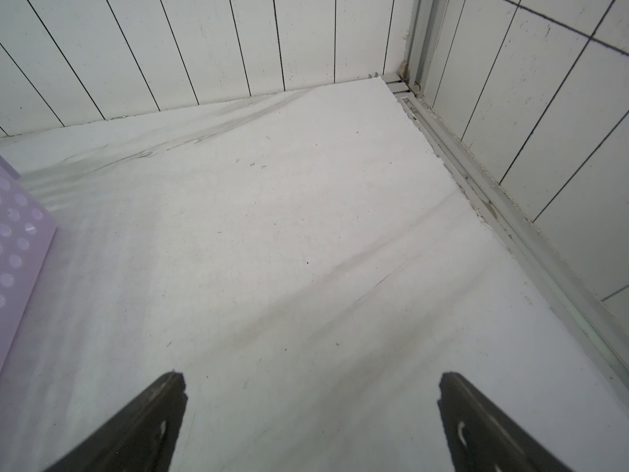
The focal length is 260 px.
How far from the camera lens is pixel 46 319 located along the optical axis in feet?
0.611

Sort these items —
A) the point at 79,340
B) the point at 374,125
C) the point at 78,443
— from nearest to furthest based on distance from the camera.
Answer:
the point at 78,443 < the point at 79,340 < the point at 374,125

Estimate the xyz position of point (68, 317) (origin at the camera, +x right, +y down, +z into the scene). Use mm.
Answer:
(-175, 54, 187)

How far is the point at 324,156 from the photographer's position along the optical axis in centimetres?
28.3

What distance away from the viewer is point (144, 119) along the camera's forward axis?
0.345 metres

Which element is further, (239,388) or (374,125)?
(374,125)

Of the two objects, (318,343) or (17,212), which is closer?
(318,343)

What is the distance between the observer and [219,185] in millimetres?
262

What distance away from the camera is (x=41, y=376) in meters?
0.164

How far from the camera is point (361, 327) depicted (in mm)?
175

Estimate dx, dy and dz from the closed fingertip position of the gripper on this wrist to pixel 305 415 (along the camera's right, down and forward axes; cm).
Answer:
(-0.5, 4.3, 5.2)

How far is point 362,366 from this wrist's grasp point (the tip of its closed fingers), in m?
0.076

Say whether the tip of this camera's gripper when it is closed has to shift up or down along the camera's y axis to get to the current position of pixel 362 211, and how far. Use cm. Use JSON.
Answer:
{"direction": "up", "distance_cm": 7.1}

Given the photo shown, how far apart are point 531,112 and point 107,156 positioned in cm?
45.2

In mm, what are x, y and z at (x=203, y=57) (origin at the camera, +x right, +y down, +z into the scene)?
(-150, -225, 355)

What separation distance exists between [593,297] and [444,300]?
0.120 m

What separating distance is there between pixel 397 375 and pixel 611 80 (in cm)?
25.4

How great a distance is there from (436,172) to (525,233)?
95 millimetres

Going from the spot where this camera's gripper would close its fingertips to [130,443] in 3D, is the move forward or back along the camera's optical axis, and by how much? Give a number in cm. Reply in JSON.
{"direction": "back", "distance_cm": 2.8}

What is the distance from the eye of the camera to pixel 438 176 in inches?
10.17

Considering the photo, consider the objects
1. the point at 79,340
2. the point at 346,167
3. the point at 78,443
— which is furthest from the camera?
the point at 346,167

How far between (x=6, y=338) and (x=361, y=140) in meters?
0.325

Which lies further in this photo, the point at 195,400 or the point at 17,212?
the point at 17,212

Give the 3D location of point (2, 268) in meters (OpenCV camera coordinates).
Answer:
(-0.211, 0.020, 0.176)

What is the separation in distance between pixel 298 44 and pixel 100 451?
16.82 inches

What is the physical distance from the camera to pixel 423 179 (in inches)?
10.09

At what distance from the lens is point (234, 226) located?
230mm
